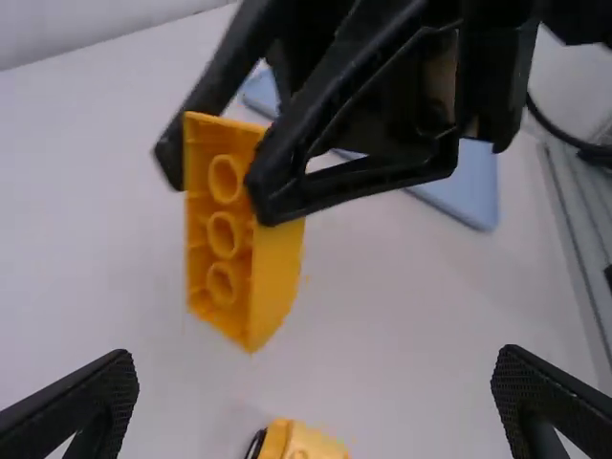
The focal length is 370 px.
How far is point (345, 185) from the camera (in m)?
0.105
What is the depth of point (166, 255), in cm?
29.3
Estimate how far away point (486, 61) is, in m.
0.119
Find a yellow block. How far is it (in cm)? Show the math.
Location: (278, 277)
Edge pixels: (241, 122), (248, 352)
Size in the image = sqrt((248 - 241)**2 + (352 - 122)**2) = 230 px
Physical size ~ 5.6 cm
Distance = focal length * physical size / size in the image = 370 * 5.6 / 230 = 9.0 cm
